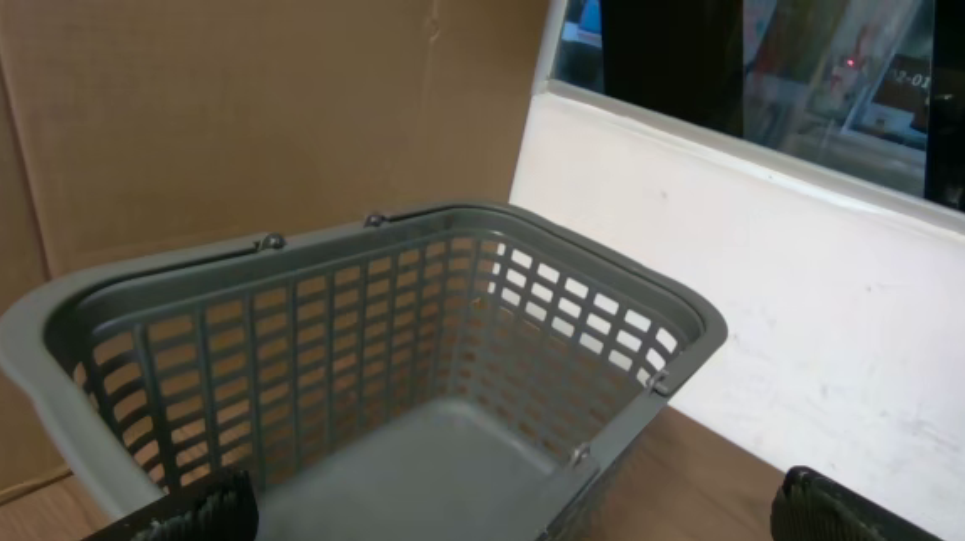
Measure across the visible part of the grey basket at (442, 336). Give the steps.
True span: about 32.5 cm
Edge pixels: (39, 412), (666, 400)
Apparent span = sqrt((666 - 39)^2 + (412 - 400)^2) = 627 px
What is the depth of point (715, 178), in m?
0.69
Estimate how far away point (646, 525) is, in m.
0.60
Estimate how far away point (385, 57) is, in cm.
58.2
